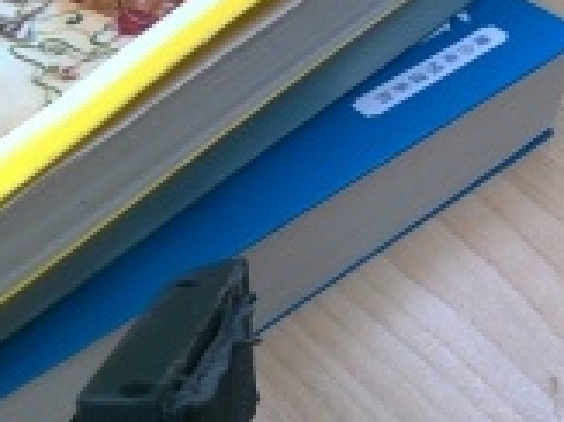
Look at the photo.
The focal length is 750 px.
how far is point (368, 133) from point (19, 268) in real life
I need it in inches.

Around 3.1 inches.

delta depth point (320, 278) vs point (226, 358)? I need it in inches.

3.6 inches, approximately.

Compute the depth of point (102, 181) in camera coordinates. I need it in inches.

Looks like 4.9 inches.

From point (320, 278), how far is point (240, 219)? I need it in inches.

Roughly 1.3 inches.

How far do you reckon point (50, 281) is from point (226, 358)? I need it in inches.

2.4 inches

What's the camera's distance to point (19, 268)? I need it in inches.

Maybe 4.8 inches.

